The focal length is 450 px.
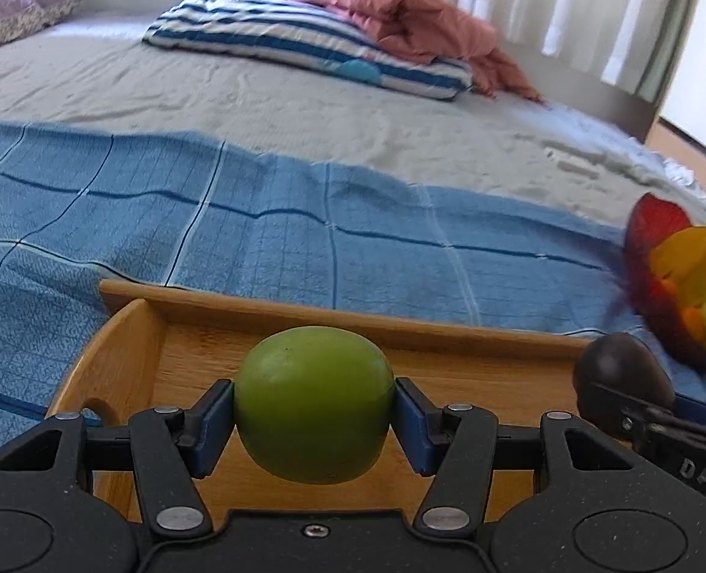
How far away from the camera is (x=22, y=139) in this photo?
0.333 meters

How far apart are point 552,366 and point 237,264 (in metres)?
0.226

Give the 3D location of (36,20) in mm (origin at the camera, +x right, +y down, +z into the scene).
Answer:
(-805, -695, 808)

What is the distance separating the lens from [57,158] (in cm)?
33.1

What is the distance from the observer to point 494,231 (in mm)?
429

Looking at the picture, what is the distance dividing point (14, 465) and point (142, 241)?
23.0cm

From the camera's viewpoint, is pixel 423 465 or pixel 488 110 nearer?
pixel 423 465

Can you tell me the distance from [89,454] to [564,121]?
125.8 cm

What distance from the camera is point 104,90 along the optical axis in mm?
529

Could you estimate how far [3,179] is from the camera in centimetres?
28.5

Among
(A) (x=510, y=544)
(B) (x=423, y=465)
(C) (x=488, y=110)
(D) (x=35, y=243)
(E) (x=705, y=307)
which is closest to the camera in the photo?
(A) (x=510, y=544)

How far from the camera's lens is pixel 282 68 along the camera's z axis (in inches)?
30.77

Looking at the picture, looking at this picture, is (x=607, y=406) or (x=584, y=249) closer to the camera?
(x=607, y=406)

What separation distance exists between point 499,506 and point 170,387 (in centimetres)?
17.3

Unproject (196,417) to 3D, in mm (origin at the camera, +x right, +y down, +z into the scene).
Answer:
(-38, 33, 104)

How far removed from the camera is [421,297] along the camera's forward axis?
0.319 m

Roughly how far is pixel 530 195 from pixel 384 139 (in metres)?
0.208

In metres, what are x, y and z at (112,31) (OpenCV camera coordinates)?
(-0.567, -0.614, 0.850)

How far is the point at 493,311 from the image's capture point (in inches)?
13.05

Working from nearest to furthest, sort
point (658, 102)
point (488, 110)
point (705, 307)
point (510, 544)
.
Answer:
point (510, 544) < point (705, 307) < point (488, 110) < point (658, 102)

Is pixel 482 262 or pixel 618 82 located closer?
pixel 482 262

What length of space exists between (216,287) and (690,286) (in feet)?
1.451

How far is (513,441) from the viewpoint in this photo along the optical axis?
3.76 inches
